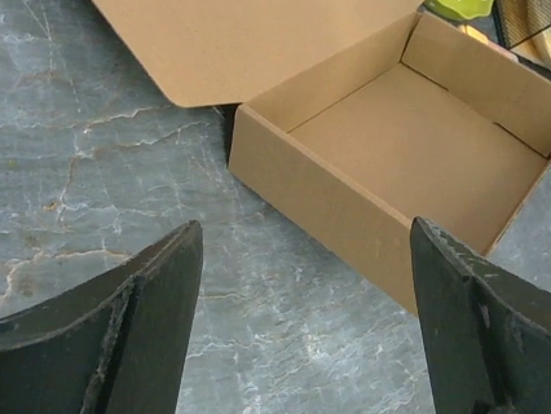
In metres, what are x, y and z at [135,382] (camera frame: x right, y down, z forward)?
(-0.026, 0.032, 0.098)

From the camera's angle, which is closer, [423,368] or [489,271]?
[489,271]

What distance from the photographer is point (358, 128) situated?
1.434 feet

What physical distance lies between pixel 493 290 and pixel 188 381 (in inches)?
10.44

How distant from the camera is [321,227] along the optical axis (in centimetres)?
33.7

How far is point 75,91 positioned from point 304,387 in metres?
0.25

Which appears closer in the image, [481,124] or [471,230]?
[471,230]

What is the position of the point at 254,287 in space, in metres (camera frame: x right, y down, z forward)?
(-0.014, 0.056, 0.363)

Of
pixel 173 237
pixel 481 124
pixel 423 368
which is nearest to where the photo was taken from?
pixel 173 237

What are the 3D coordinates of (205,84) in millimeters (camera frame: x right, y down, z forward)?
(-44, -76, 314)

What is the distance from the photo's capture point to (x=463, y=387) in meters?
0.10

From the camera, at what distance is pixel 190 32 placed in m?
0.32

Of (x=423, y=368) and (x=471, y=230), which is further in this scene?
(x=423, y=368)

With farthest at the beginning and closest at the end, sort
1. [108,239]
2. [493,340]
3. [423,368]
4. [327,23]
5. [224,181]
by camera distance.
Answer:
[423,368], [327,23], [224,181], [108,239], [493,340]

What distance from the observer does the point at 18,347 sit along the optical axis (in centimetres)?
6.3

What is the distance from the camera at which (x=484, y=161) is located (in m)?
0.44

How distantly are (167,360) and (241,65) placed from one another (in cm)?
25.6

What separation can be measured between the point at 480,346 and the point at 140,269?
6.8cm

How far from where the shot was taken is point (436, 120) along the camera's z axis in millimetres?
465

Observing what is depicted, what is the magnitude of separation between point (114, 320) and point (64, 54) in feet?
0.96

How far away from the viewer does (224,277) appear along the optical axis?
1.156ft

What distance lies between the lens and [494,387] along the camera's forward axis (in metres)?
0.08

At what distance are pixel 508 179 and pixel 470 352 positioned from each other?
1.223 feet
